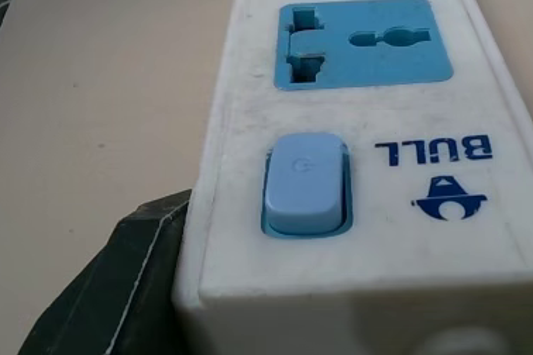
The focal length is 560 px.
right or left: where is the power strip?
right
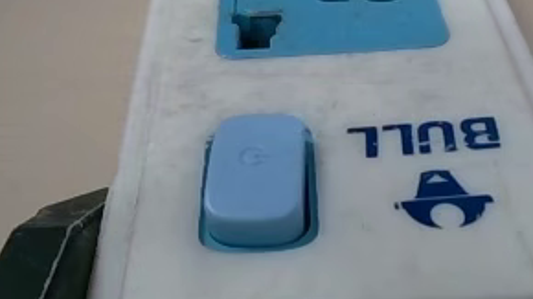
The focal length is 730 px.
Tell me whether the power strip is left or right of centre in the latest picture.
right
